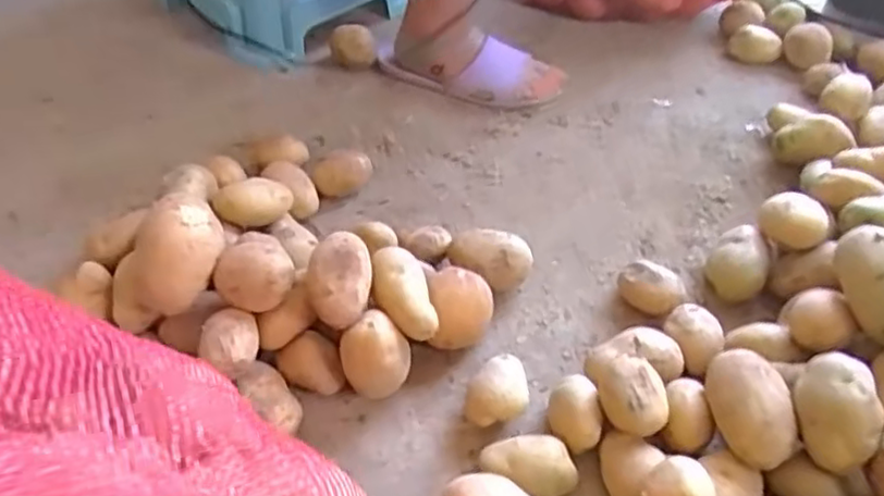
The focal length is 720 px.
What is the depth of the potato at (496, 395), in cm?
63.9
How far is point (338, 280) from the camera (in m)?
0.601
